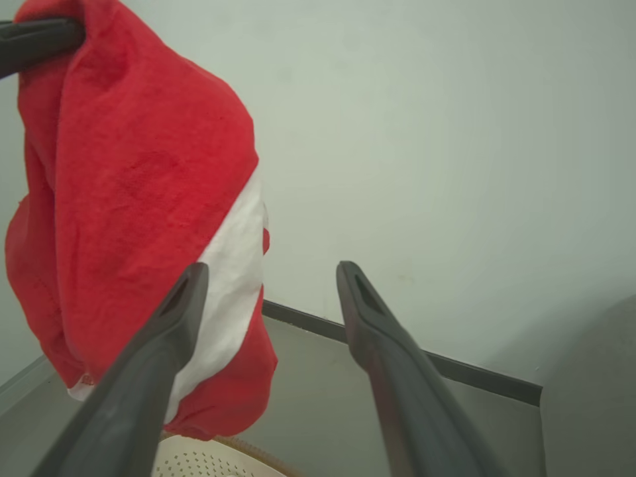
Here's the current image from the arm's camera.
Depth comparison between pixel (37, 75) and pixel (544, 197): which is farther?
Answer:
Pixel (544, 197).
how far between pixel (544, 197) and pixel (216, 63)
Give it in millimetres.
Answer:
541 millimeters.
Find the distance between pixel (216, 63) and the camera. Give it in millimetres.
Answer:
540 millimeters.
